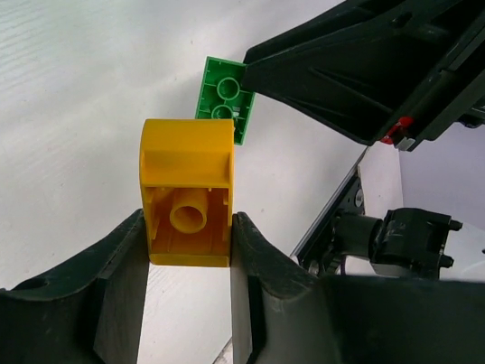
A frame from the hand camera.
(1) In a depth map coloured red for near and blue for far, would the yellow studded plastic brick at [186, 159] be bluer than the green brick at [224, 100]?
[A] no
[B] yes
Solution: [A] no
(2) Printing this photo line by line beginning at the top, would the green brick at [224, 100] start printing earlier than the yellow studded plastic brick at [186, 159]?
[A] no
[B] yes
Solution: [B] yes
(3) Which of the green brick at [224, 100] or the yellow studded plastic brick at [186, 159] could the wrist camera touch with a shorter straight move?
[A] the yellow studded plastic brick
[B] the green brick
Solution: [A] the yellow studded plastic brick
